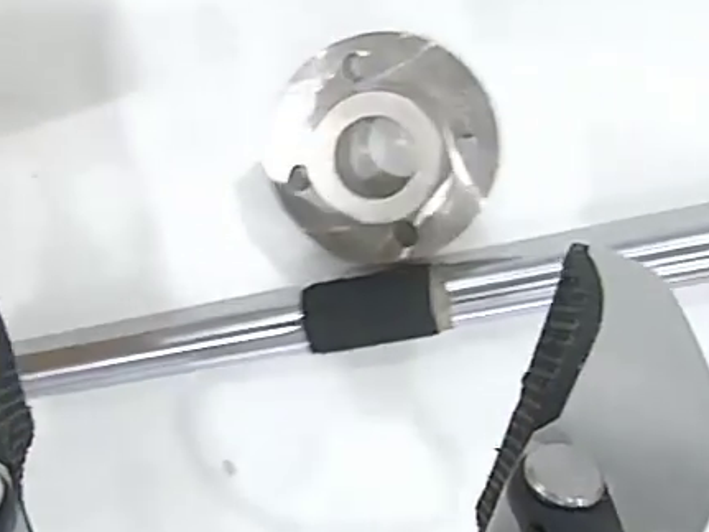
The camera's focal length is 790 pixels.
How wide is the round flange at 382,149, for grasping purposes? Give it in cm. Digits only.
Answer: 5.7
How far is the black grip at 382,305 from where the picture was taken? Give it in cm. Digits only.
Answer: 19.5
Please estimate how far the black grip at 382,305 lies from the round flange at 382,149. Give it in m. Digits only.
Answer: 0.038
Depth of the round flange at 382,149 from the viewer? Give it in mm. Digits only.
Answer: 188
